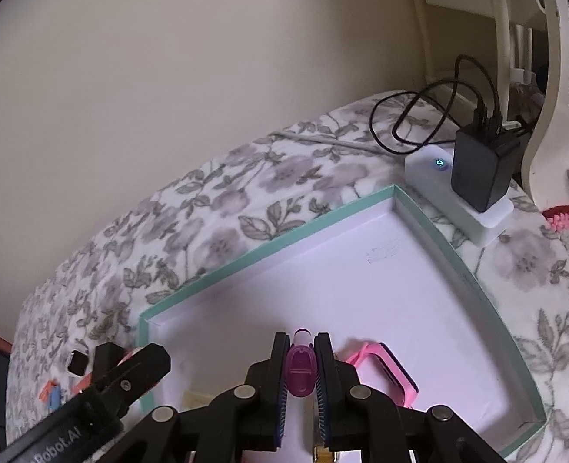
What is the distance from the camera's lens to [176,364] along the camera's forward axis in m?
0.226

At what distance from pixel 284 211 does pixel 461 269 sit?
19.0 cm

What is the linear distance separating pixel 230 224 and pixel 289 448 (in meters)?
0.247

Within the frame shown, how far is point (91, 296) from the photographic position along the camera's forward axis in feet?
1.194

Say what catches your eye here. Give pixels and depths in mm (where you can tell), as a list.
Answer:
- small purple tube [301,370]: 93 mm
- tray [250,264]: 245 mm
- white power strip [425,172]: 227 mm
- white chair [563,72]

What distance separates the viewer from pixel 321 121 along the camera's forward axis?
39.6 centimetres

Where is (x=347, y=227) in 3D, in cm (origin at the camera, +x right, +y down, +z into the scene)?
(5.8, -0.4, 24.4)

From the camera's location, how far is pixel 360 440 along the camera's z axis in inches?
2.17

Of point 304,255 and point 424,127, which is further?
point 424,127

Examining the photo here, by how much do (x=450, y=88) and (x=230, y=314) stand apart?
47.8 centimetres

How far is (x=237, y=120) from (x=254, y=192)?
0.171 metres

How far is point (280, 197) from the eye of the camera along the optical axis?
0.316 m

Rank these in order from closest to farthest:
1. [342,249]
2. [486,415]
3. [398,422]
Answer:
1. [398,422]
2. [486,415]
3. [342,249]

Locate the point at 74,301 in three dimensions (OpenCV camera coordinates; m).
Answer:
(-0.412, 0.116, 0.389)

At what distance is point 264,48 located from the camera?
0.354m

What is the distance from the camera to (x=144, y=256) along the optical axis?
1.170ft

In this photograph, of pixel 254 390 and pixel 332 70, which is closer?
pixel 254 390

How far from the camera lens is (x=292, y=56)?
0.371 metres
